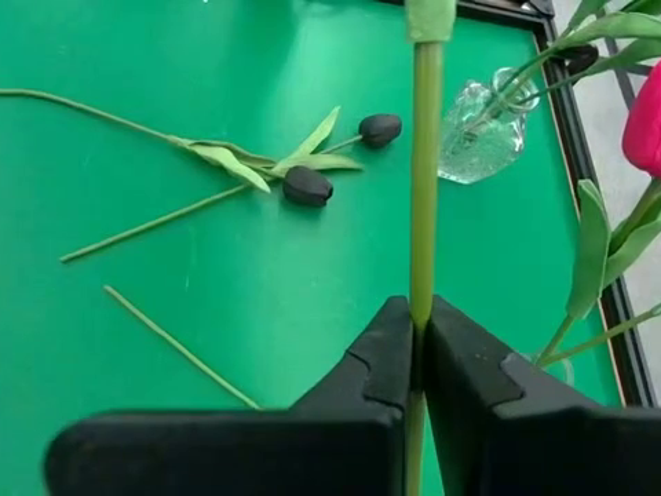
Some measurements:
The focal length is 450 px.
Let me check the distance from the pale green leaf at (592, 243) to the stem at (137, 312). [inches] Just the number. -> 13.3
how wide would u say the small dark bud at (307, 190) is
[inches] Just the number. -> 1.8
